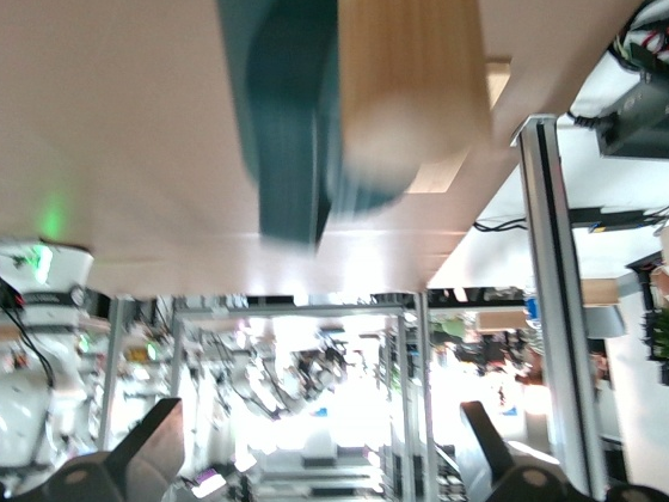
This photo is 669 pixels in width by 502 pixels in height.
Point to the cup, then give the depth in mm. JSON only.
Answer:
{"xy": [280, 103], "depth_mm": 200}

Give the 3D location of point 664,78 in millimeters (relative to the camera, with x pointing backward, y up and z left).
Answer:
(-476, 184, -351)

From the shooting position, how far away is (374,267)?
140.0cm

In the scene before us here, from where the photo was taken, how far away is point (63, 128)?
61.6 centimetres

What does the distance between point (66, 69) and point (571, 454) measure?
67.9cm

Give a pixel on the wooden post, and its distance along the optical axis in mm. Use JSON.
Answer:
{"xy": [412, 67], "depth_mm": 101}

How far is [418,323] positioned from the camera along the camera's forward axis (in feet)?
5.84

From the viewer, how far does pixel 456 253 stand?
126.1 cm

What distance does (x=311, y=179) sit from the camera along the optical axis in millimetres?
211

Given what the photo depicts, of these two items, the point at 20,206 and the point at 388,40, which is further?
the point at 20,206

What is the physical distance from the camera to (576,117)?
1.924 ft

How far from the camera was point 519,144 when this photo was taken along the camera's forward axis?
2.059 feet

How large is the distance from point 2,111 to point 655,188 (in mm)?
1048

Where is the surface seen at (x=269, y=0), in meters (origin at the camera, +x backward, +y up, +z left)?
(-0.252, 0.136, 0.035)

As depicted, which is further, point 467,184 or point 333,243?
point 333,243

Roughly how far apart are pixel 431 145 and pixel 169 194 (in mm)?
797

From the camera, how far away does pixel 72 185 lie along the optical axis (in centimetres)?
79.3

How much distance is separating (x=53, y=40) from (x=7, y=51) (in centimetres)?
5.7

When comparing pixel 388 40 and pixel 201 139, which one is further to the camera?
pixel 201 139
